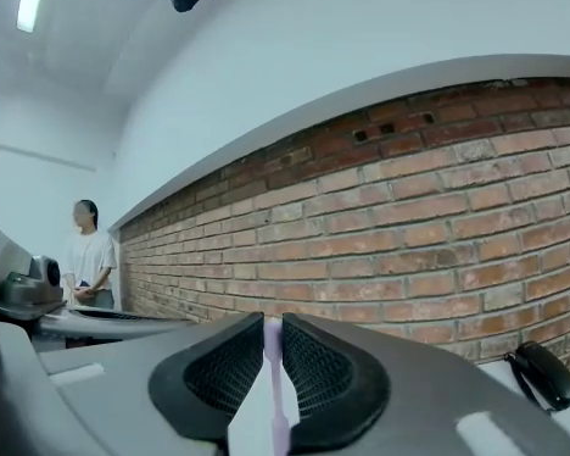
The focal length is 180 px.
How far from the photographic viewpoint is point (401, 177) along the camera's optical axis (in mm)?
396

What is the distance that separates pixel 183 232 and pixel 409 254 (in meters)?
0.910

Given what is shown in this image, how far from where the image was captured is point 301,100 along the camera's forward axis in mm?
395

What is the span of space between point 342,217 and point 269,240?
9.18 inches

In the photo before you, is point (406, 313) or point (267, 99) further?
point (267, 99)

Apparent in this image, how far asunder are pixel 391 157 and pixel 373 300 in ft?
1.150

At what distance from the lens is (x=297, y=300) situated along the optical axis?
1.652 feet

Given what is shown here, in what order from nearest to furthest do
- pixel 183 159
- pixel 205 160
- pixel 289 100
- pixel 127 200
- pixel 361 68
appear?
pixel 361 68, pixel 289 100, pixel 205 160, pixel 183 159, pixel 127 200

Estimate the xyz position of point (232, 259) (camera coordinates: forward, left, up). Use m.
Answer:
(0.646, 0.191, -0.114)

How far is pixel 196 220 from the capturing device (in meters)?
0.781

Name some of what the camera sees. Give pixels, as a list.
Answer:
- plain white wall [396, 14]
- thin pale-lilac plastic toothbrush [274, 404]

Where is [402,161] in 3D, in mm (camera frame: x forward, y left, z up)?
(395, -290, 159)

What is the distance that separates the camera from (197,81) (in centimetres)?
69.7

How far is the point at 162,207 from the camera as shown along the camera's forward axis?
3.233 ft

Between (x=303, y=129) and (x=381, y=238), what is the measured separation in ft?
1.300

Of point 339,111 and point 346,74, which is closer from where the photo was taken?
point 346,74

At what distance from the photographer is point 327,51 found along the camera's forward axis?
366 millimetres

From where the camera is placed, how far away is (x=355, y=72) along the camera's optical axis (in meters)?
0.330
